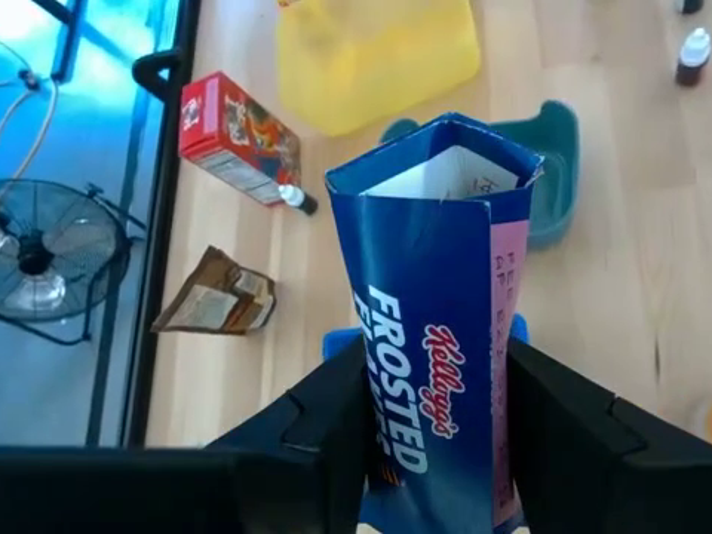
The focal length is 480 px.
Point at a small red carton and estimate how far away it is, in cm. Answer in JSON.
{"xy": [238, 141], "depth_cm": 41.4}
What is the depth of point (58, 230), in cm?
158.3
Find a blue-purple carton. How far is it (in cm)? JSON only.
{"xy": [422, 309], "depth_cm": 7.2}
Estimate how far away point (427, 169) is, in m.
0.083
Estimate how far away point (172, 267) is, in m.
0.544
